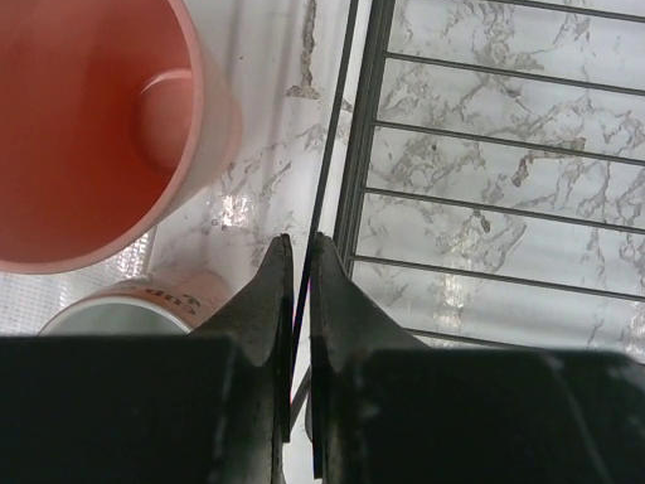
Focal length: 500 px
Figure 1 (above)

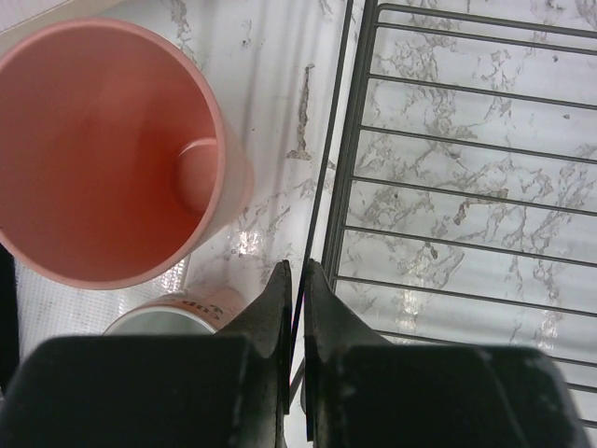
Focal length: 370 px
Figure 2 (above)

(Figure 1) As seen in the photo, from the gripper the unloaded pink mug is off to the left.
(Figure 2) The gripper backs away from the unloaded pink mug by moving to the right.
